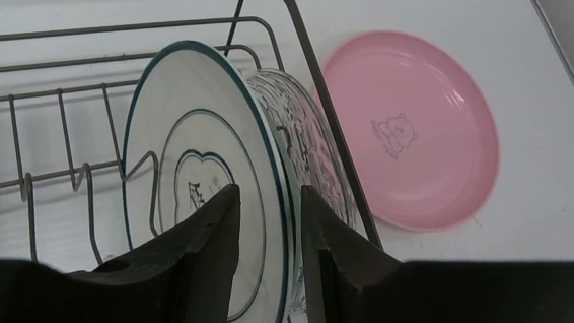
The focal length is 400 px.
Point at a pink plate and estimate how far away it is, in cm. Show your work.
Position in the image: (416, 118)
Edge pixels: (385, 32), (454, 226)
Size in pixels = √((454 − 385)² + (226 − 32)²) = 206 px
True size ≈ 20.0 cm
Distance = focal length × true size / size in pixels = 400 × 20.0 / 206 = 38.8 cm
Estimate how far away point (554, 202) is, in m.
0.430
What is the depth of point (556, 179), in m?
0.442
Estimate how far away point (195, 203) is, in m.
0.217
